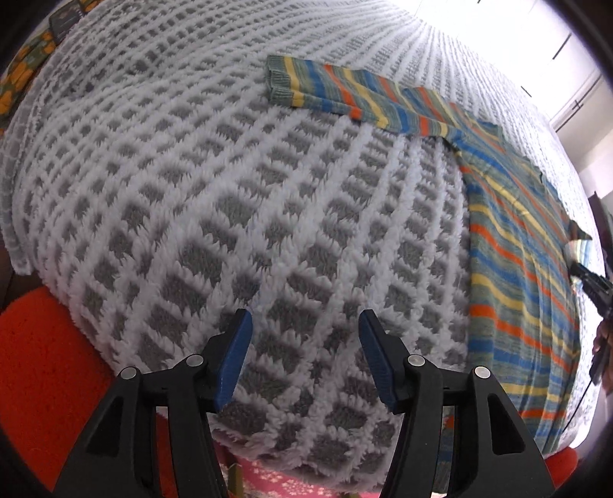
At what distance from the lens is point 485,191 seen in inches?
7.81

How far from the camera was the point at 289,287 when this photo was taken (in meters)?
0.13

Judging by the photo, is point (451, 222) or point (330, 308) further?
point (451, 222)

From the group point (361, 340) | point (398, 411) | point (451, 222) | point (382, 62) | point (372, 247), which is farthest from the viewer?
point (382, 62)

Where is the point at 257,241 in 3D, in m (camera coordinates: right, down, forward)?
(-0.027, -0.007, 0.132)

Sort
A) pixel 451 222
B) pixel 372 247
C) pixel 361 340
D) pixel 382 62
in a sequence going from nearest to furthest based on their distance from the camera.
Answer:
1. pixel 361 340
2. pixel 372 247
3. pixel 451 222
4. pixel 382 62

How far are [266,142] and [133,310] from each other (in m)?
0.15

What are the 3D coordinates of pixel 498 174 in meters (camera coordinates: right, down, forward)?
(0.256, -0.106, 0.221)

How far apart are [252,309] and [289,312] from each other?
0.066 feet

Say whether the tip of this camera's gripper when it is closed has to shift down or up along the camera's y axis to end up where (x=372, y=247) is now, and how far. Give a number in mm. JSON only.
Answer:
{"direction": "up", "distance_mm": 39}

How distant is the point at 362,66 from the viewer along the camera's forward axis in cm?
24.9

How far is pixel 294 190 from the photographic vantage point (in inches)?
6.02

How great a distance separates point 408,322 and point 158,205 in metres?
0.17

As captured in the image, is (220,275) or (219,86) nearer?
(220,275)

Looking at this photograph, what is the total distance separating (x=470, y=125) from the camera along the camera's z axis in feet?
0.85

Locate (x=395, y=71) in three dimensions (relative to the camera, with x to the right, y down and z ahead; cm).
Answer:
(14.4, -29.0, 27.0)

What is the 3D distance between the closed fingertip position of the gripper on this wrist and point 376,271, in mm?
51

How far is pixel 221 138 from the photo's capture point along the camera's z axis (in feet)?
0.53

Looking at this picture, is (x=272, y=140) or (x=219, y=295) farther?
(x=272, y=140)

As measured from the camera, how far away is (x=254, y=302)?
0.12 m

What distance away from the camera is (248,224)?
5.30 inches

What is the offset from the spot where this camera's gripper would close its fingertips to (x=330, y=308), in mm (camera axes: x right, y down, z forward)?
(14, -5, -3)

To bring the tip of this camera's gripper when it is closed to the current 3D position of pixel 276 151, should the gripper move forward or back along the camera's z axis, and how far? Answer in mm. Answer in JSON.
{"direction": "forward", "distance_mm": 35}

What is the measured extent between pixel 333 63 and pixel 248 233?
271mm

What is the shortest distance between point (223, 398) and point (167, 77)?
1.010ft

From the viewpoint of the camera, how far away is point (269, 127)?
6.85 inches

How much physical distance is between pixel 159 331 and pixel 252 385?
59 millimetres
